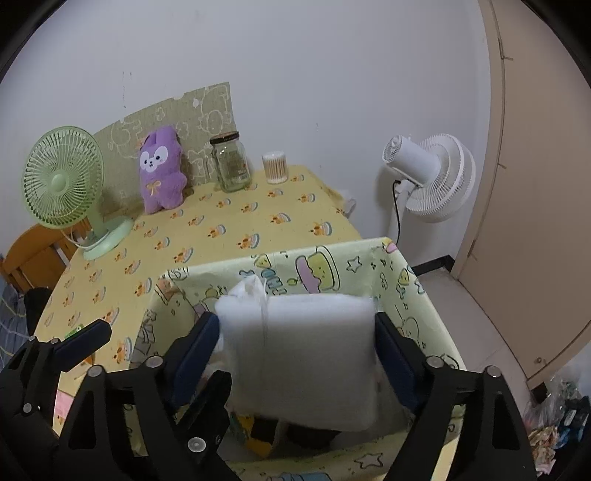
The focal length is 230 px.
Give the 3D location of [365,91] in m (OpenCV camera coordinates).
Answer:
(0.212, -0.485, 0.527)

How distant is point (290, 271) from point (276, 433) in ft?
0.399

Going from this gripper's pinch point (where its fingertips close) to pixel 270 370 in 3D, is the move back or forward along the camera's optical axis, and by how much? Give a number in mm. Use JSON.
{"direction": "back", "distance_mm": 18}

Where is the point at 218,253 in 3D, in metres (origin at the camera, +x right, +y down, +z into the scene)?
(-0.118, -0.002, 0.345)

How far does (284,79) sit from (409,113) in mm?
425

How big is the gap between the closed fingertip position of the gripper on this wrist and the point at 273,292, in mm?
61

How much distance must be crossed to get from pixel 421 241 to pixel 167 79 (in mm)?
1182

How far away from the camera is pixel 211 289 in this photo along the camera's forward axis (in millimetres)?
179

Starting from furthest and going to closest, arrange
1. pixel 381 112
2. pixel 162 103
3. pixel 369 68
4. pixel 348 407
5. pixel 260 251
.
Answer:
1. pixel 381 112
2. pixel 369 68
3. pixel 162 103
4. pixel 260 251
5. pixel 348 407

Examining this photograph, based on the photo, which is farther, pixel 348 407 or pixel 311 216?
pixel 311 216

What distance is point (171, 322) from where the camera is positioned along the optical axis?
15.8 centimetres

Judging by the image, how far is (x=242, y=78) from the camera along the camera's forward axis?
45.2 centimetres

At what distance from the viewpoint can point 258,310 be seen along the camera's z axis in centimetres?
11.2

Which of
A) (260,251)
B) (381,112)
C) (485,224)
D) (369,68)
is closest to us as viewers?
(260,251)

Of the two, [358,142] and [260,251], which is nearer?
[260,251]

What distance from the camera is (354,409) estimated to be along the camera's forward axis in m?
0.106

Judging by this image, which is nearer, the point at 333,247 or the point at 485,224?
the point at 333,247

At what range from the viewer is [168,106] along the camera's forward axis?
44.3cm

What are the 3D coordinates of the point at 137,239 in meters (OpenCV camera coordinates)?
(-0.348, -0.034, 0.423)

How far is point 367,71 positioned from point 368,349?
0.722 meters

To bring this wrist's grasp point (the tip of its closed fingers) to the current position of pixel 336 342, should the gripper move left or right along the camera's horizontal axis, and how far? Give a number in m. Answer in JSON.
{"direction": "right", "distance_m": 0.020}

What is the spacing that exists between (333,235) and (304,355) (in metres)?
0.259

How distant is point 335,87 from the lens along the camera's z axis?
1.673ft

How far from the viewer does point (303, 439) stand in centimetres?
13.0

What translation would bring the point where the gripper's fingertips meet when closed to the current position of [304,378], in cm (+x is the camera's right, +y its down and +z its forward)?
(0.5, 2.9, -2.0)

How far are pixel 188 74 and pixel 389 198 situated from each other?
0.779 metres

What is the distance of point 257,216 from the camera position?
1.369 feet
